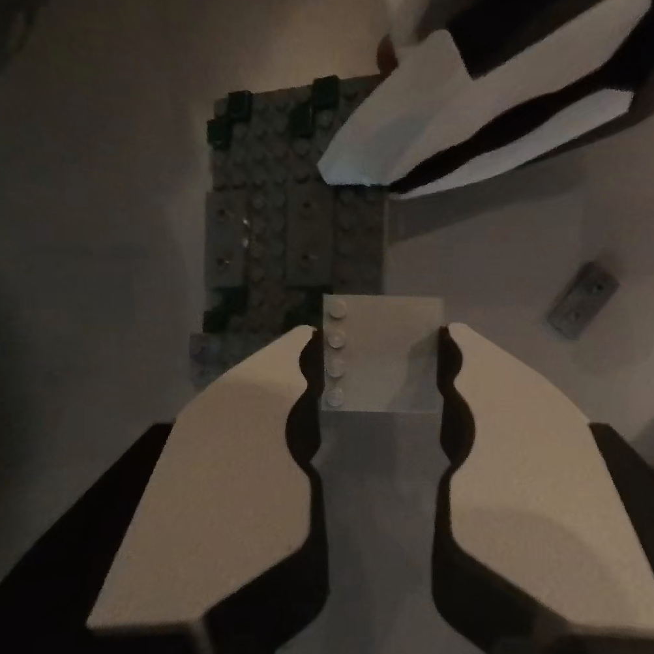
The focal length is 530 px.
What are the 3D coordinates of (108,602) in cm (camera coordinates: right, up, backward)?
(-2.6, -3.4, -6.5)

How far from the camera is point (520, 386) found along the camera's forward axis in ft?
0.325

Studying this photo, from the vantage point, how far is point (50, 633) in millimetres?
63

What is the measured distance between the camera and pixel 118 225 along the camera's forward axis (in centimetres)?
20.7

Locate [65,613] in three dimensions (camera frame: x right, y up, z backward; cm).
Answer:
(-3.1, -3.5, -6.5)

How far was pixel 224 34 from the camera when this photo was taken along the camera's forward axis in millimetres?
205

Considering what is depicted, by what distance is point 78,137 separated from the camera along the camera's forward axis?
0.204 meters

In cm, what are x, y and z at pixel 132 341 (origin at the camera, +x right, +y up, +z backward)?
(-7.3, -0.7, -21.0)

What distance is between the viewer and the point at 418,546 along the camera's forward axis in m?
0.225

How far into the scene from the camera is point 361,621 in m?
0.225

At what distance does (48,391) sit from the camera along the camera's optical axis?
209 millimetres

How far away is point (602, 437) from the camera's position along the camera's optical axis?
0.279 ft
